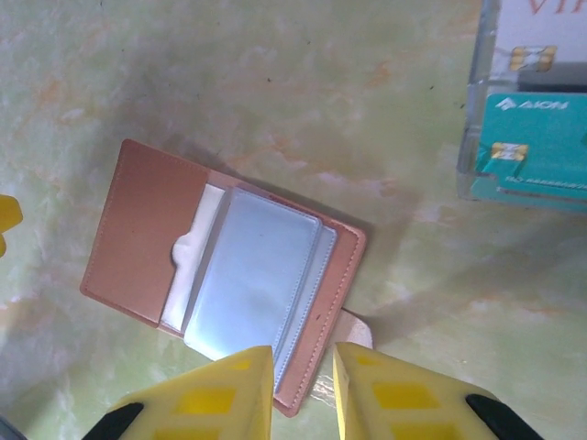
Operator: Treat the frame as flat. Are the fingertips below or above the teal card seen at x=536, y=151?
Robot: below
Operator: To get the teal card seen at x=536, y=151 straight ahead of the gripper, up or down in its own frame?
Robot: up
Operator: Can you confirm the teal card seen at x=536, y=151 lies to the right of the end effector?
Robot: yes
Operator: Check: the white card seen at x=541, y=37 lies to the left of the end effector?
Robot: no
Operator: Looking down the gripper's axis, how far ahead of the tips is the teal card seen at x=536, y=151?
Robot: 53 millimeters
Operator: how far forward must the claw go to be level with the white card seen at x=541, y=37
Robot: 47 millimeters
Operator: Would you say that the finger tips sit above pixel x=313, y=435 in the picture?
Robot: yes
